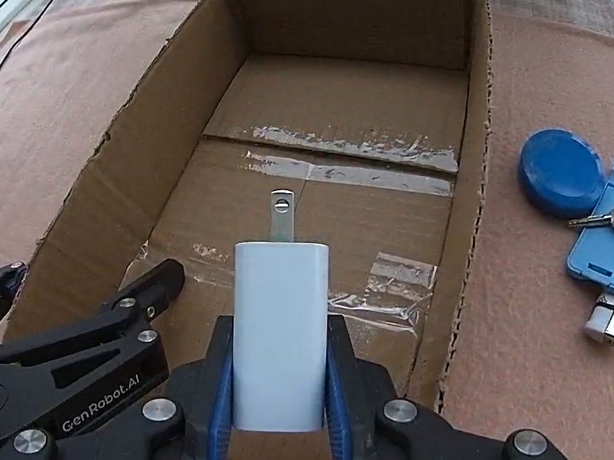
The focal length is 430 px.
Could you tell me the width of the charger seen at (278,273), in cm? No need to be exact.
Width-wise, the charger seen at (278,273) comes in at 2 centimetres.
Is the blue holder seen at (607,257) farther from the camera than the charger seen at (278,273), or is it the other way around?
Of the blue holder seen at (607,257) and the charger seen at (278,273), the more distant from the viewpoint is the blue holder.
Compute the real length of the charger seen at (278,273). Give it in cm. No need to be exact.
Lengthwise, the charger seen at (278,273) comes in at around 6 centimetres.
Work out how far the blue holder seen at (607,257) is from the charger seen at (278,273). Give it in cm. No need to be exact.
Measured point to point, the blue holder seen at (607,257) and the charger seen at (278,273) are 16 centimetres apart.
